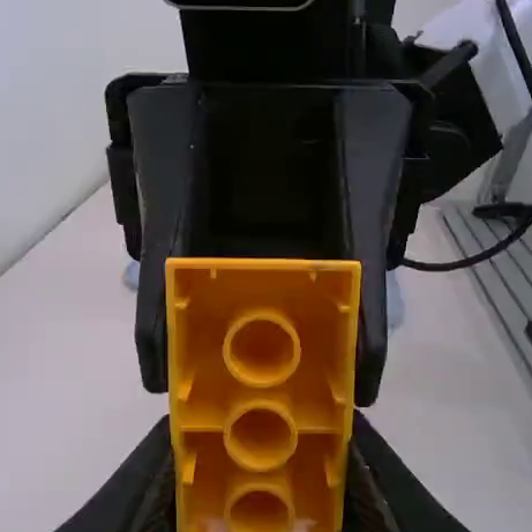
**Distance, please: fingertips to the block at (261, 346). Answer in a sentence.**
The straight-line distance between the gripper tips and the block at (261, 346) is 2.5 cm.

